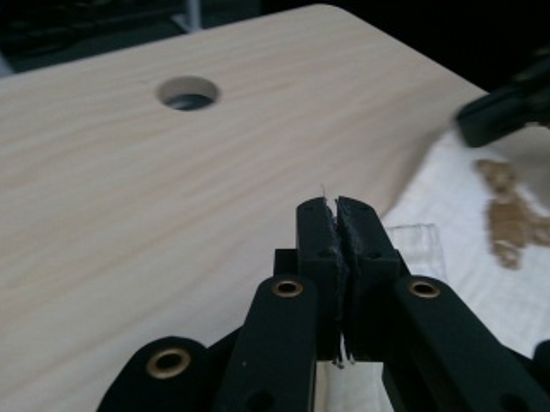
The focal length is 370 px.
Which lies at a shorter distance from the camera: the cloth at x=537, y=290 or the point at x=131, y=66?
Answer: cloth at x=537, y=290
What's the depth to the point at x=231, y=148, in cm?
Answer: 27.0
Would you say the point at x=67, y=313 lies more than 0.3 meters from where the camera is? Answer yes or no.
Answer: no
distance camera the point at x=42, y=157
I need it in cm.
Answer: 24.8
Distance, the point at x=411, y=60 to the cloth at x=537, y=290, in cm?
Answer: 26.6
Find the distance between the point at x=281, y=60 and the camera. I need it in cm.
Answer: 35.4
